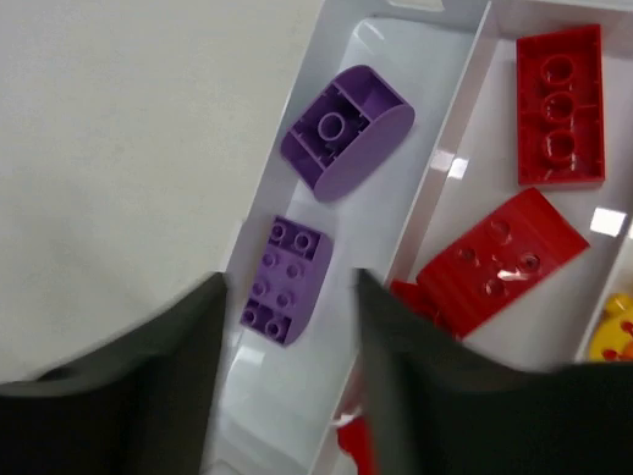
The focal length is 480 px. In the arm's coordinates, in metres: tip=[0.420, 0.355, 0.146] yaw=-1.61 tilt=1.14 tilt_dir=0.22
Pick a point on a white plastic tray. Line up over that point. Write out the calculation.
White plastic tray: at (447, 59)
Spot straight below the gripper: (402, 292)
Error right in the image ≈ 0.032 m
Error up in the image ≈ 0.115 m
Image right, in the arm's axes = (cos(yaw), sin(yaw)) = (cos(-1.61), sin(-1.61)) = (-0.039, -0.999)
Image up, in the arm's axes = (-sin(yaw), cos(yaw)) = (0.999, -0.039)
Move = error right × image right + error up × image up = 0.032 × (-0.039, -0.999) + 0.115 × (0.999, -0.039) = (0.114, -0.036) m
New position = tip + move = (0.420, 0.355) + (0.114, -0.036) = (0.534, 0.319) m
Distance to move = √(0.114² + (-0.036)²) = 0.120 m
Already lined up (within 0.02 m)? 0.120 ≥ 0.02, so no
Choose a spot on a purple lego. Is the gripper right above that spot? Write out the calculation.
Purple lego: at (358, 120)
Spot straight below the gripper: (402, 292)
Error right in the image ≈ -0.004 m
Error up in the image ≈ 0.078 m
Image right, in the arm's axes = (cos(yaw), sin(yaw)) = (cos(-1.61), sin(-1.61)) = (-0.039, -0.999)
Image up, in the arm's axes = (-sin(yaw), cos(yaw)) = (0.999, -0.039)
Move = error right × image right + error up × image up = -0.004 × (-0.039, -0.999) + 0.078 × (0.999, -0.039) = (0.078, 0.001) m
New position = tip + move = (0.420, 0.355) + (0.078, 0.001) = (0.498, 0.356) m
Distance to move = √(0.078² + 0.001²) = 0.078 m
Lined up (within 0.02 m)? 0.078 ≥ 0.02, so no
